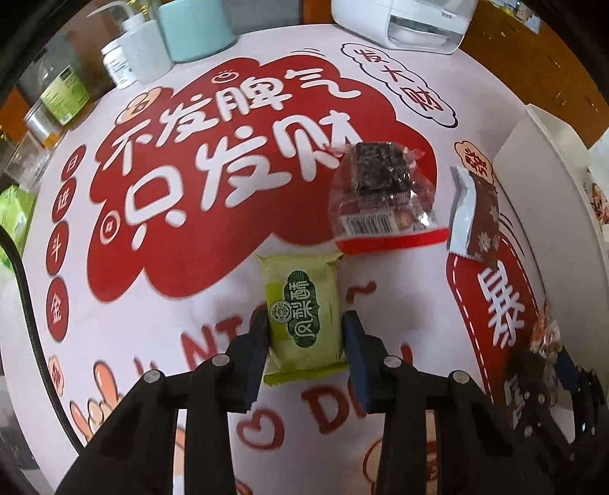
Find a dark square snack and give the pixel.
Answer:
(380, 194)

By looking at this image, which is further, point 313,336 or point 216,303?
point 216,303

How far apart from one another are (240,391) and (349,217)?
114 mm

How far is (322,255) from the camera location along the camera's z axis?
0.122 metres

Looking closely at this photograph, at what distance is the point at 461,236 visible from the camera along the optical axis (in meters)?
0.142

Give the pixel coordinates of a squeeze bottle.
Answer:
(140, 50)

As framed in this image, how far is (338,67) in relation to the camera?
0.710 feet

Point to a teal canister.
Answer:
(194, 27)

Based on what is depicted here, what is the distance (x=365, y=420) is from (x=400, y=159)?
0.175m

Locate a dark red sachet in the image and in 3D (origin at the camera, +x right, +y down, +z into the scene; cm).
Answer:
(475, 217), at (13.1, -3.1, 14.0)

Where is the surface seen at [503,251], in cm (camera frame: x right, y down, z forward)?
(17.2, -0.6, 14.6)

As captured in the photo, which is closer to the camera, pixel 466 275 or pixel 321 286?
pixel 321 286

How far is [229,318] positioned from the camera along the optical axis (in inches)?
5.16

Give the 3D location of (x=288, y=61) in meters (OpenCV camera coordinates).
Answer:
(-0.018, -0.251, 0.221)

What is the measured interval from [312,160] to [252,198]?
0.054m

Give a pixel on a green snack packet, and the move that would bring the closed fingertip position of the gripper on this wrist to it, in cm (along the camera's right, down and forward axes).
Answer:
[302,313], offset (0.0, -0.8, -1.9)

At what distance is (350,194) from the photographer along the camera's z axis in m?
0.146

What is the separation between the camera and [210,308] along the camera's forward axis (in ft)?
0.436

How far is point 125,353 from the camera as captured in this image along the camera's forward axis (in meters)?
0.121

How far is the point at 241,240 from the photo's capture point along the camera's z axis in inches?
5.75

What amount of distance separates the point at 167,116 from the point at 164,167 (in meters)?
0.085

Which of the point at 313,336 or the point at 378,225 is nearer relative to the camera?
the point at 313,336
